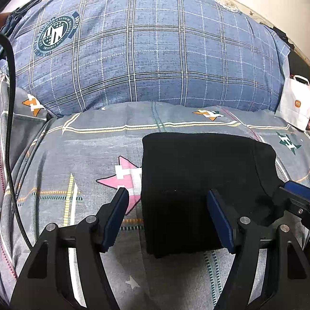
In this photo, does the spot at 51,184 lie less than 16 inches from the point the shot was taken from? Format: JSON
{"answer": true}

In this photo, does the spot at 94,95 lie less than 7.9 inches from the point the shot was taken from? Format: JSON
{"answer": false}

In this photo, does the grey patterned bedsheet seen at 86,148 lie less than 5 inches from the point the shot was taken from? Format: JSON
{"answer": false}

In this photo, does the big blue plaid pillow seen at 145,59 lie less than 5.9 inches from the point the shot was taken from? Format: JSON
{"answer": false}

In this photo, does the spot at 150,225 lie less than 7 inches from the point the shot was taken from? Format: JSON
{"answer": true}

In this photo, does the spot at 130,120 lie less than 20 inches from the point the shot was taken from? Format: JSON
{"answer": true}

